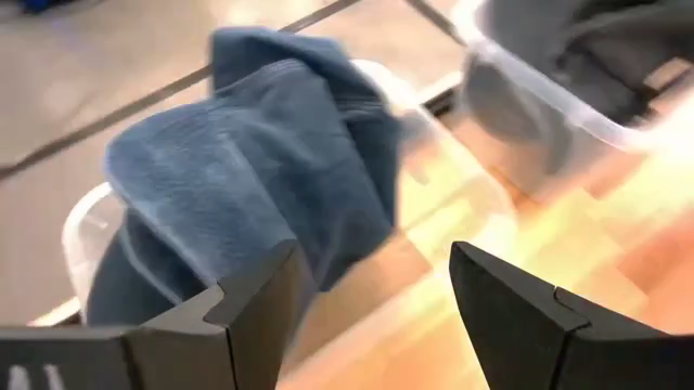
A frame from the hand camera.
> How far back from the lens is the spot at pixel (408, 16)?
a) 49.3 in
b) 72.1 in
b
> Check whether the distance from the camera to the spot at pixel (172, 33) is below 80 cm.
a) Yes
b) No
b
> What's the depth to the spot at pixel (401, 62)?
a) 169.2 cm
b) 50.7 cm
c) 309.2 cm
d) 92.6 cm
a
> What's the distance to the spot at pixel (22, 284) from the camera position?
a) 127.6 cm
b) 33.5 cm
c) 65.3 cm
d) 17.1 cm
a
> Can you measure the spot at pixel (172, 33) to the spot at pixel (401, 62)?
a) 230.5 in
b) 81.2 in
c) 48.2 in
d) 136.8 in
c
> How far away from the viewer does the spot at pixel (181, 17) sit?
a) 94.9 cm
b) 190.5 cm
b
